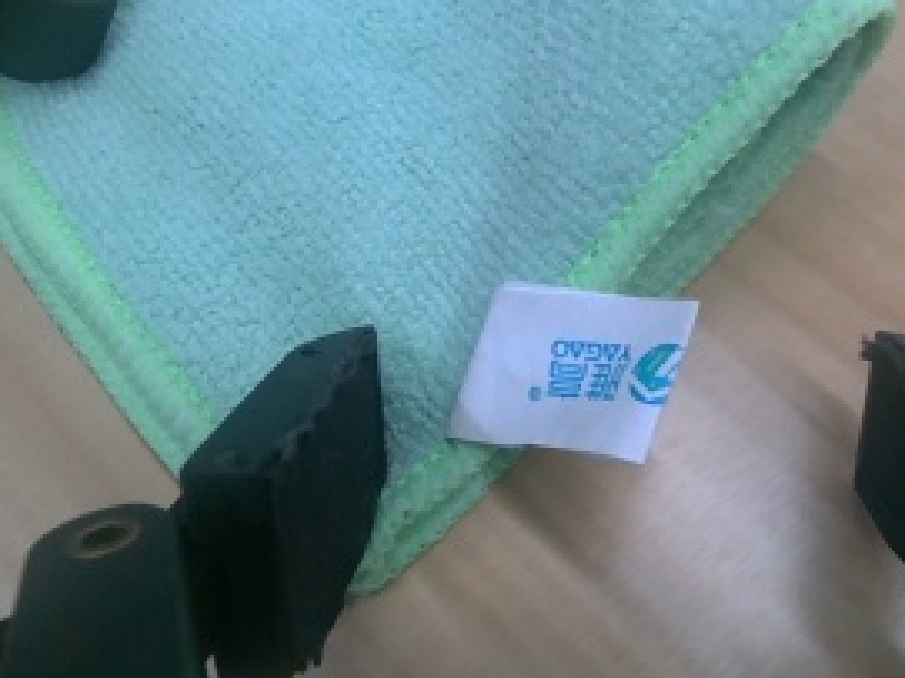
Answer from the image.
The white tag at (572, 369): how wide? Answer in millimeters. 27 millimeters
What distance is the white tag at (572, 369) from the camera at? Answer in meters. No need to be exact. 0.10 meters
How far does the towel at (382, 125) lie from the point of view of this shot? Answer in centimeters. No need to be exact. 12 centimeters
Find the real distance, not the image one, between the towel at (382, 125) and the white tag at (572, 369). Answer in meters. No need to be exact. 0.06 meters
